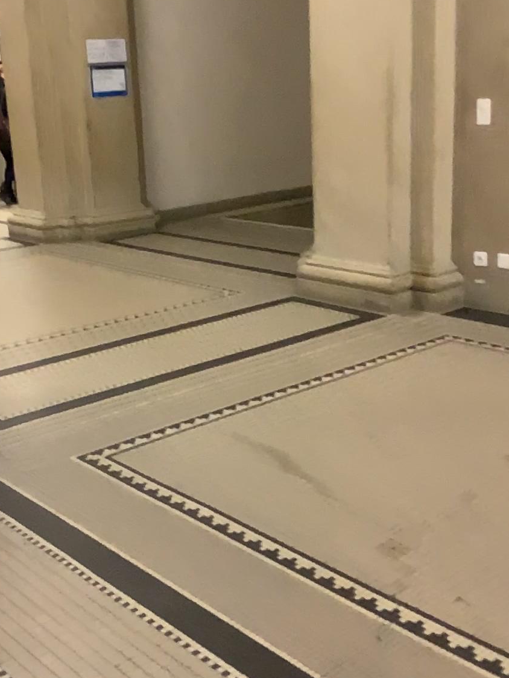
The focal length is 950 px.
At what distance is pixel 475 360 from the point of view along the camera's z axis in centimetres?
473

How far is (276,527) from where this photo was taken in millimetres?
3166

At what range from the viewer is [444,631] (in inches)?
102

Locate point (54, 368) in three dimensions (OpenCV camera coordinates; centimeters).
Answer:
(-101, 15, 478)

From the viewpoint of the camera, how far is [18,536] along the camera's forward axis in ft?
10.4

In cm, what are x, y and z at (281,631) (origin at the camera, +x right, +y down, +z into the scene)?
(7, 78, 259)

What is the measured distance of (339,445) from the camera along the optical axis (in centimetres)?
380

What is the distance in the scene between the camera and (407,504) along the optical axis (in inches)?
130

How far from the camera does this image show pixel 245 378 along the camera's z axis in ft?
15.1

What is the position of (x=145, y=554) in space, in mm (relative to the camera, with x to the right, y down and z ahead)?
(-345, 680, 3020)

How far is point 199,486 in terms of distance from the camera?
3475mm

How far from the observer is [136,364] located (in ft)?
15.7

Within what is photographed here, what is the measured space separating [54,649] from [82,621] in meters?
0.14
